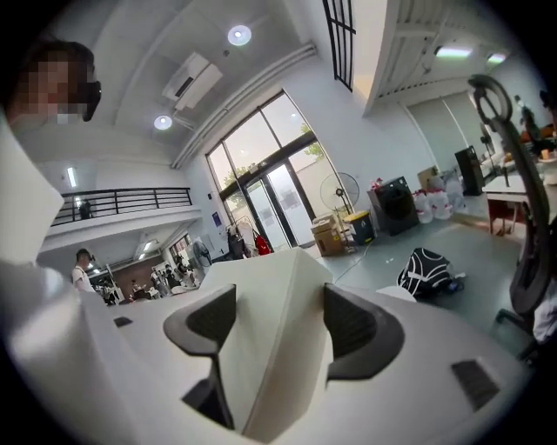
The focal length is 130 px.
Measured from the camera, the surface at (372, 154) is 2.25 m away.
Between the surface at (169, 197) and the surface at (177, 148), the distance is 2.30 m.
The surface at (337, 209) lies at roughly 2.70 m from the camera.
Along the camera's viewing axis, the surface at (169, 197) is 3.70 m out.
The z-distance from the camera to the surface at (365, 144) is 2.26 m.
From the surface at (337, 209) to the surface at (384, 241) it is 1.17 m.
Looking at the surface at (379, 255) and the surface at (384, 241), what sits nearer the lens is the surface at (379, 255).
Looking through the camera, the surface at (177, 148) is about 4.23 m away.
